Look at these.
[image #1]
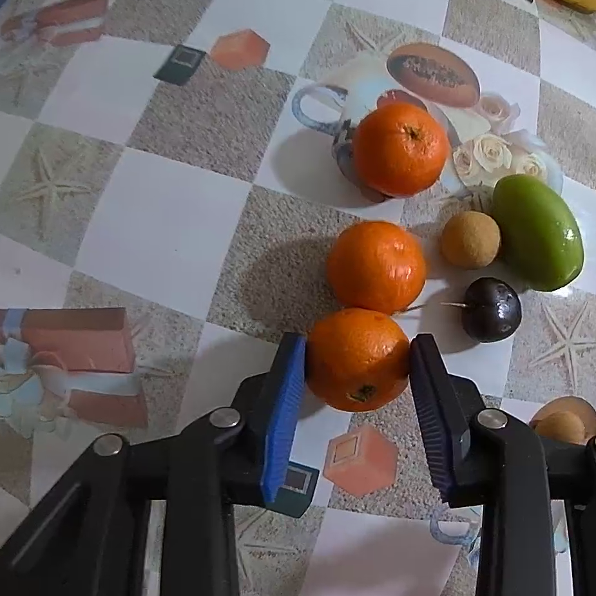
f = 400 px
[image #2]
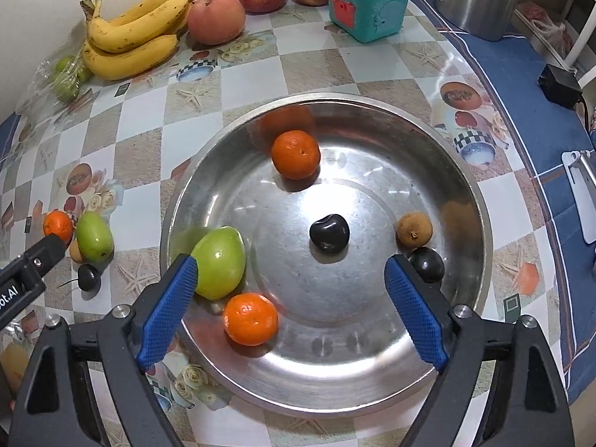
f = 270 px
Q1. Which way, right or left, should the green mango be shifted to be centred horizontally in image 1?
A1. Left

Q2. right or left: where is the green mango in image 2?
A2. Left

